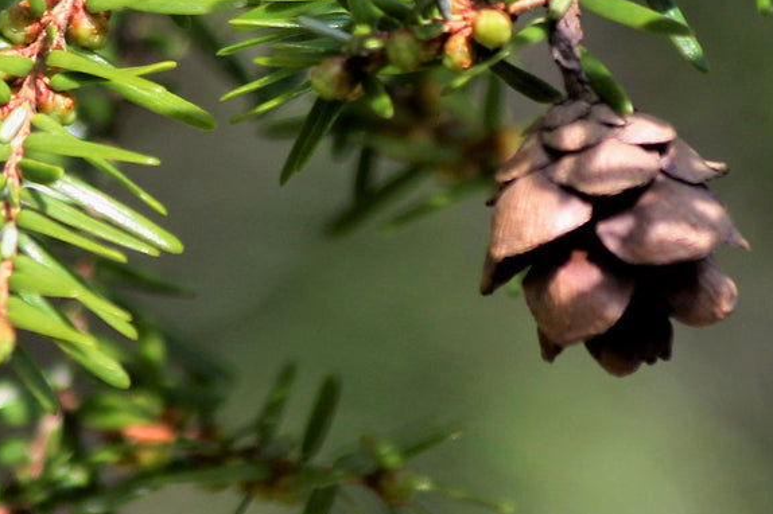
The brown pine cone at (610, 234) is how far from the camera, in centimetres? ~12.4 cm.
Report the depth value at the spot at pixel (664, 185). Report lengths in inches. ~4.9 in.
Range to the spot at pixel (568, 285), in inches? ~4.9 in.
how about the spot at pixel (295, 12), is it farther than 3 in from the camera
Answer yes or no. Yes.
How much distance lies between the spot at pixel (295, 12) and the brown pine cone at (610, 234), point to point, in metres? ~0.027 m.
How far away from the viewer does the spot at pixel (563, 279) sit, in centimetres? ~12.5 cm.
